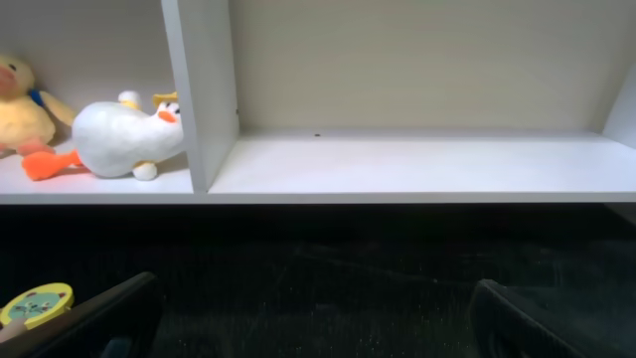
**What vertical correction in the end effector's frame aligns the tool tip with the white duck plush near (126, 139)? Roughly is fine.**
It's 4cm down.

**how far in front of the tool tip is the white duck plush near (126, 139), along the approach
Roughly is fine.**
Around 22cm to go.

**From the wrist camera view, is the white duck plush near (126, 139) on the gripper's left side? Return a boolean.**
true

